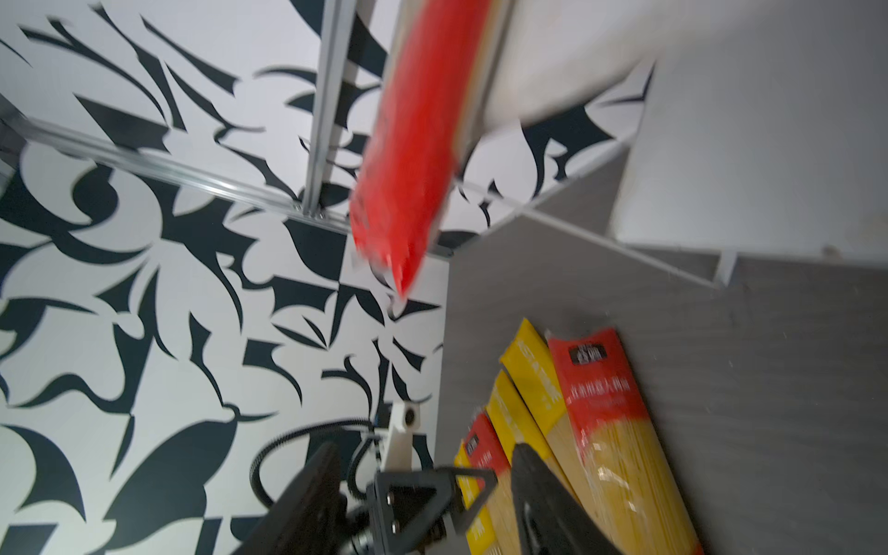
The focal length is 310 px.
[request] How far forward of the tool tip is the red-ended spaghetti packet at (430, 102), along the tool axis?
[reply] 4.7 cm
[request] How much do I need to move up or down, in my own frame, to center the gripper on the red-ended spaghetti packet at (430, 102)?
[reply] 9.0 cm up
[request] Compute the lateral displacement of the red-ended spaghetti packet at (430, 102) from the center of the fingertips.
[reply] 0.3 cm to the right
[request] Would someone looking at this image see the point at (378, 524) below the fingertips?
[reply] yes
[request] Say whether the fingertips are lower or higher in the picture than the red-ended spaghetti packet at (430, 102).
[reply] lower
